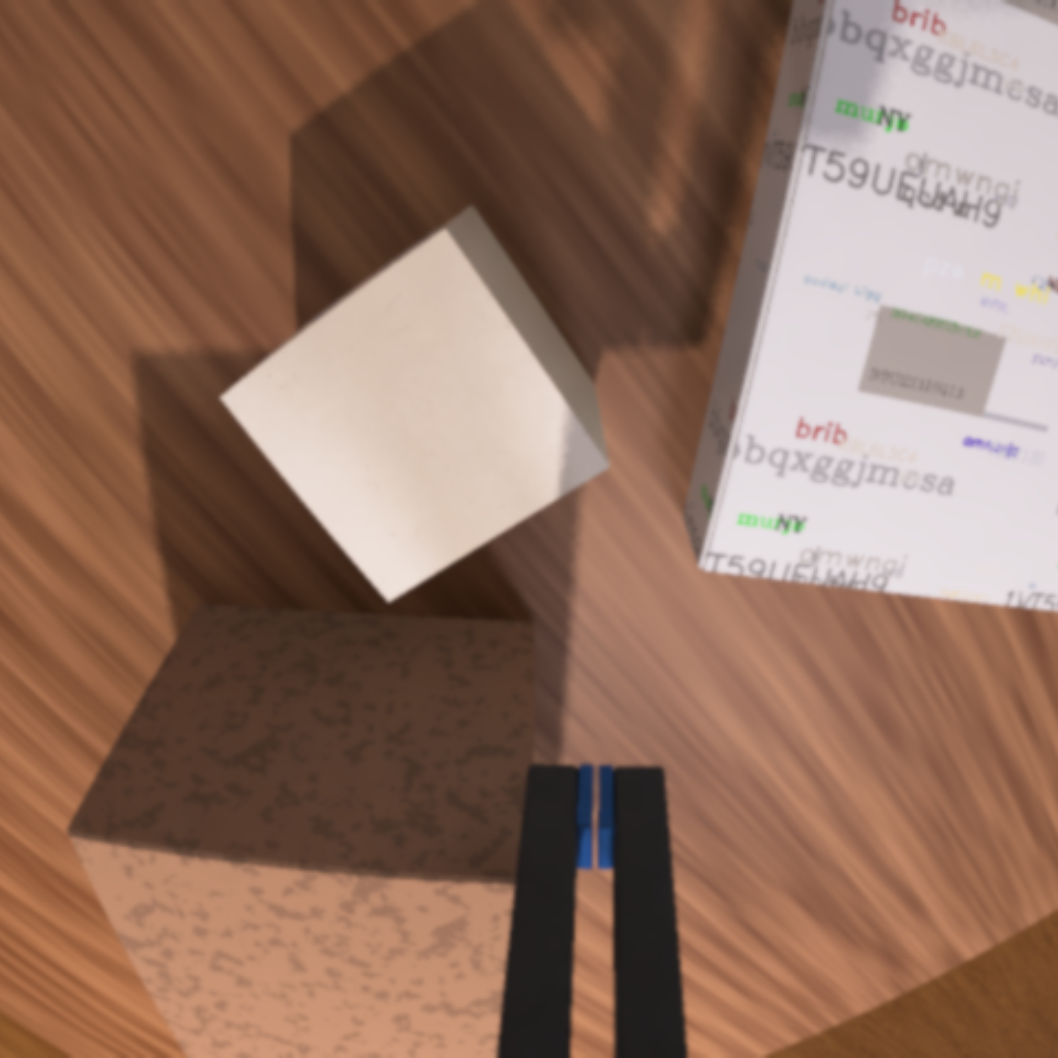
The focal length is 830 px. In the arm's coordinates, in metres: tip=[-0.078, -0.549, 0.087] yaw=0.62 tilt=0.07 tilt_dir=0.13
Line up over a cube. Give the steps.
Cube: pixel (426, 408)
Going straight down, the gripper lands at: (579, 571)
Error right in the image ~ -0.025 m
Error up in the image ~ 0.054 m
Image right, in the arm's axes = (cos(yaw), sin(yaw)) = (cos(0.62), sin(0.62)) = (0.814, 0.581)
Image up, in the arm's axes = (-sin(yaw), cos(yaw)) = (-0.581, 0.814)
Move = error right * image right + error up * image up = -0.025 * (0.814, 0.581) + 0.054 * (-0.581, 0.814) = (-0.052, 0.029) m
Goal = tip + move = (-0.078, -0.549) + (-0.052, 0.029) = (-0.130, -0.520) m
Distance to move = sqrt((-0.052)**2 + 0.029**2) = 0.060 m
Lined up before the move (within 0.02 m)? 0.060 >= 0.02, so no
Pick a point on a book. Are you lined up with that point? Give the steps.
Book: pixel (1032, 294)
Going straight down, the gripper lands at: (579, 571)
Error right in the image ~ 0.085 m
Error up in the image ~ 0.071 m
Image right, in the arm's axes = (cos(yaw), sin(yaw)) = (cos(0.62), sin(0.62)) = (0.814, 0.581)
Image up, in the arm's axes = (-sin(yaw), cos(yaw)) = (-0.581, 0.814)
Move = error right * image right + error up * image up = 0.085 * (0.814, 0.581) + 0.071 * (-0.581, 0.814) = (0.028, 0.107) m
Goal = tip + move = (-0.078, -0.549) + (0.028, 0.107) = (-0.050, -0.442) m
Distance to move = sqrt(0.028**2 + 0.107**2) = 0.111 m
Lined up (within 0.02 m)? 0.111 >= 0.02, so no
